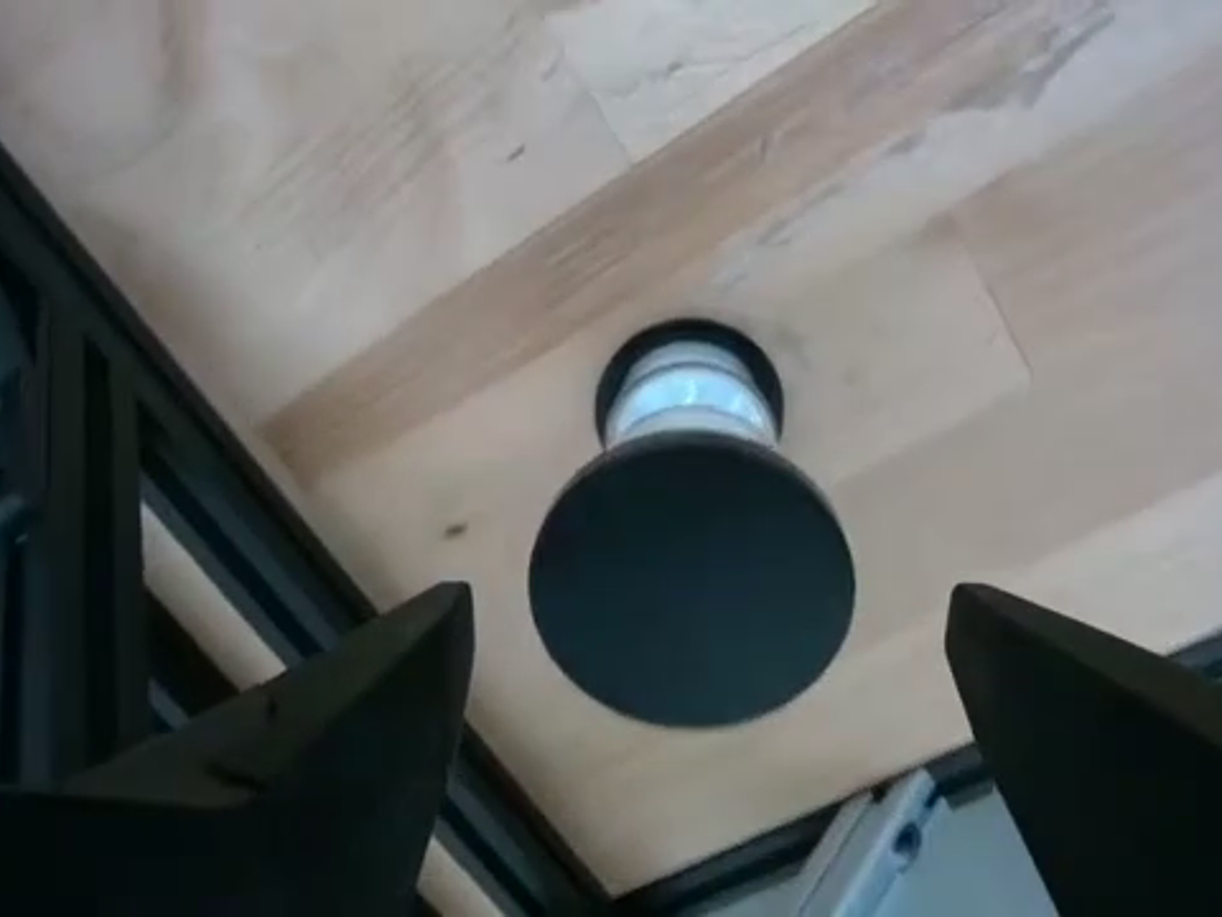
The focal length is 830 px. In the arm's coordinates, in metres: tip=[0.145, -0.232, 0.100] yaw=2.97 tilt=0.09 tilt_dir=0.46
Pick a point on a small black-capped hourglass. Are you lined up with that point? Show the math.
Small black-capped hourglass: at (691, 551)
Where the gripper would land: (708, 578)
Offset right in the picture ≈ -0.003 m
Offset up in the picture ≈ 0.005 m
Picture right, in the arm's axes = (cos(yaw), sin(yaw)) = (cos(2.97), sin(2.97)) = (-0.985, 0.171)
Picture up, in the arm's axes = (-sin(yaw), cos(yaw)) = (-0.171, -0.985)
Move = offset right × picture right + offset up × picture up = -0.003 × (-0.985, 0.171) + 0.005 × (-0.171, -0.985) = (0.002, -0.005) m
Goal = tip + move = (0.145, -0.232) + (0.002, -0.005) = (0.147, -0.237) m
Length of the move = √(0.002² + (-0.005)²) = 0.005 m
Lined up (within 0.02 m)? 0.005 < 0.02, so yes
